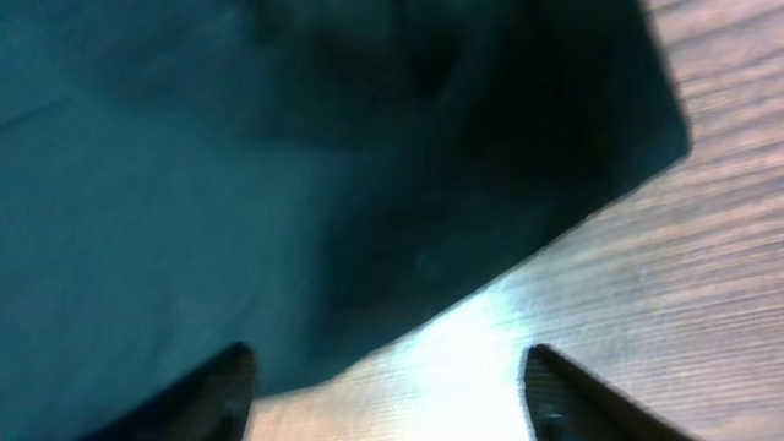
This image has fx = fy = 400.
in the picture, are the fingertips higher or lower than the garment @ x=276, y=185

The fingertips are lower in the picture.

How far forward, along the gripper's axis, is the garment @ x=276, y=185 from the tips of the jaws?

4.8 centimeters along the approach axis.

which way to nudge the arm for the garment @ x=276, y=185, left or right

From what I can see, left.

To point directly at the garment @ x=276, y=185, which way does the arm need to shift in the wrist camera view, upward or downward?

It's up.

